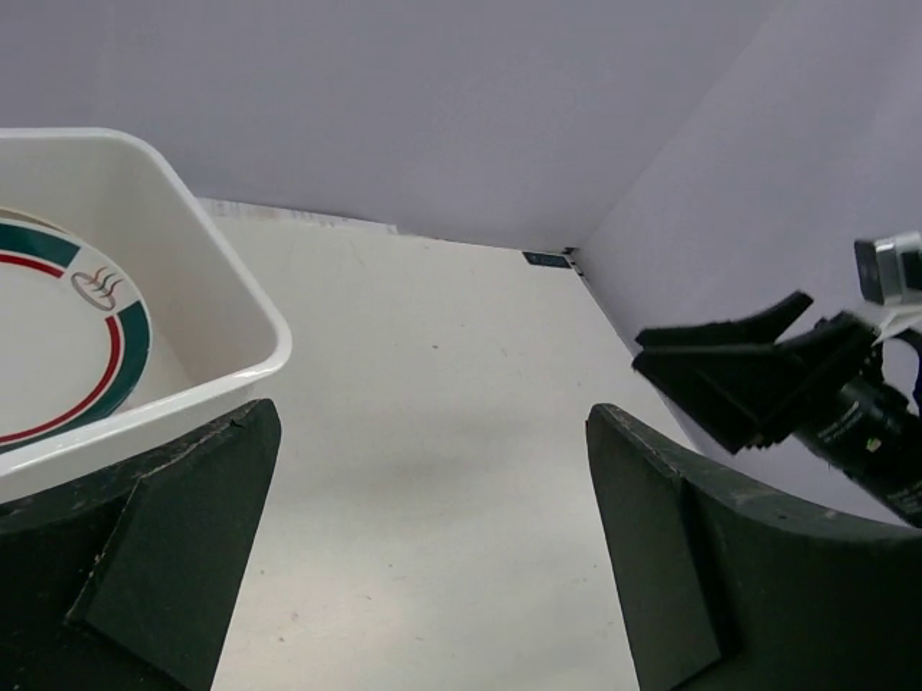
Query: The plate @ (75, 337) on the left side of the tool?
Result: Yes.
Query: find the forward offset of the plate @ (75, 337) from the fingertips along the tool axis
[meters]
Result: About 0.183 m.
